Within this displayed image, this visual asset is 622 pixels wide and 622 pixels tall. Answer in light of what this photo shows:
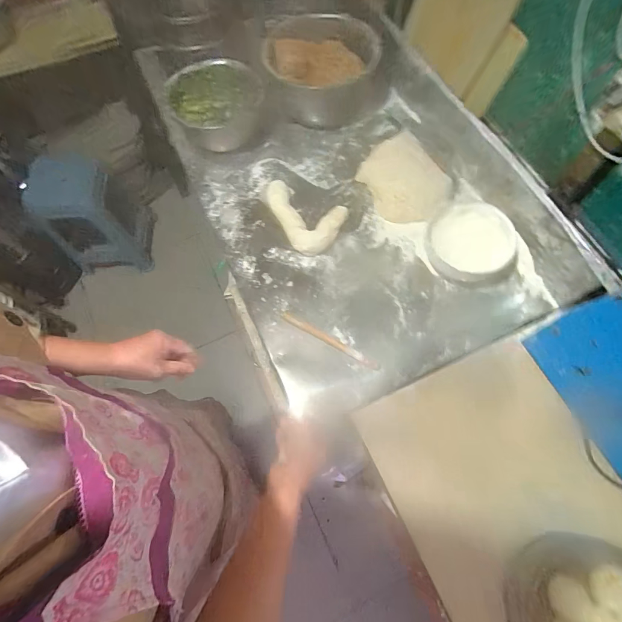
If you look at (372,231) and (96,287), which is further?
(96,287)

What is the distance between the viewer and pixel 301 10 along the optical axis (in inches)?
36.48

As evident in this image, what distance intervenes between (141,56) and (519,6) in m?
0.933

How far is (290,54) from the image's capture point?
2.838ft

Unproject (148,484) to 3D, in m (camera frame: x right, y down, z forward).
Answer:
(-0.119, 0.130, 0.245)

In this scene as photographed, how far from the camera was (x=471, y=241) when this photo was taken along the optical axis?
716 millimetres

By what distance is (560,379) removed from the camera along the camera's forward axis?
616 millimetres

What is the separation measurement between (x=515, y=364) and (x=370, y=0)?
1083 mm

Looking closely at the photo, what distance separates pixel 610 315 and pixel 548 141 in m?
0.468

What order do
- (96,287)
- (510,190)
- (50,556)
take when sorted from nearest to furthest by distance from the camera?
(50,556) < (510,190) < (96,287)

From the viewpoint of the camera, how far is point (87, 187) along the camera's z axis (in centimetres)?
160.1

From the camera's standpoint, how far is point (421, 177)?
78.8cm

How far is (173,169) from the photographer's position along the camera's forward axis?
1.938 meters

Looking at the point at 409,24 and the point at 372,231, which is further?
the point at 409,24

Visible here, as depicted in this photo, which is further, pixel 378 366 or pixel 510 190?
pixel 510 190

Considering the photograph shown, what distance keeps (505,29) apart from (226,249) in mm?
777

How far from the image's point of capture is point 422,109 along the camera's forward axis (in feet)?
3.051

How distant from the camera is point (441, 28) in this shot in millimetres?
947

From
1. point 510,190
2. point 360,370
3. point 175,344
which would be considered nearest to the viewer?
point 175,344

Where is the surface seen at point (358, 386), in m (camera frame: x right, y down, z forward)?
(0.098, 0.155, 0.660)

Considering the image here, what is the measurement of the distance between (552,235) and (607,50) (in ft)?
0.998

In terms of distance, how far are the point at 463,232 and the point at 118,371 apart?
2.302ft

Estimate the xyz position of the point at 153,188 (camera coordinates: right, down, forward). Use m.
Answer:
(-0.833, -0.641, 1.944)
